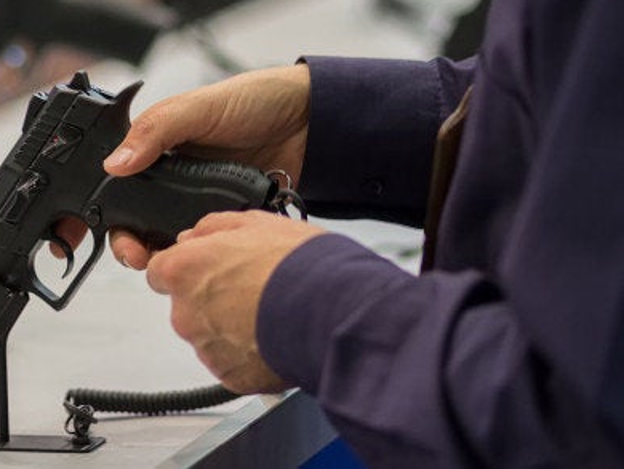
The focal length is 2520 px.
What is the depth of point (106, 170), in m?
1.29
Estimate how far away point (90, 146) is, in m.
1.31
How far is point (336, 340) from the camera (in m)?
1.11
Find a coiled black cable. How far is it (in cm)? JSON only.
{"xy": [151, 400], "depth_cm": 138.3}
